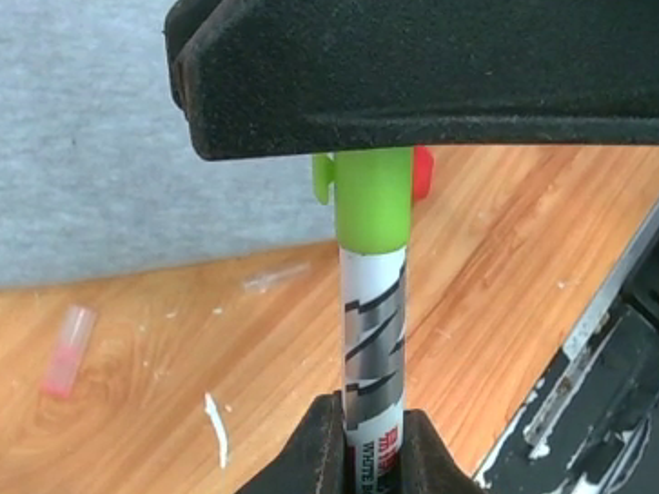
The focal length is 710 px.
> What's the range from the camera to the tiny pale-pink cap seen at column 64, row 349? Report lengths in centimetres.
About 30.6 centimetres.
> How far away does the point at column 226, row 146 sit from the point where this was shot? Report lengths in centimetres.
About 8.0 centimetres.
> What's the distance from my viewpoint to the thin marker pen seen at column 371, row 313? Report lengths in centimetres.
About 10.5 centimetres.
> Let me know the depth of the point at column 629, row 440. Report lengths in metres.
About 0.361 metres.
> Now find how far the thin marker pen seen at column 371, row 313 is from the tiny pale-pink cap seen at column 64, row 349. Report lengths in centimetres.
About 23.6 centimetres.
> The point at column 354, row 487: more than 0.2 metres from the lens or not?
No.
